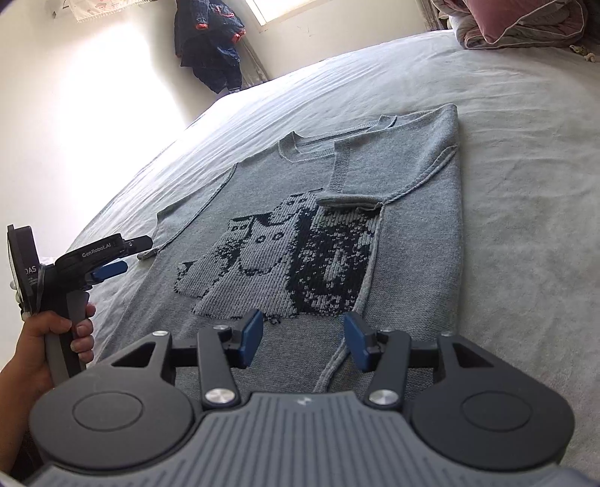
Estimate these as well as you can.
Where along the depth axis is the spot at pixel (514, 192), counting from the camera? Round it. ~7 inches
Is the spot at pixel (155, 144) nearer than 40 inches to the camera or not? no
the depth at the spot at pixel (169, 136)? Round it. ~74 inches
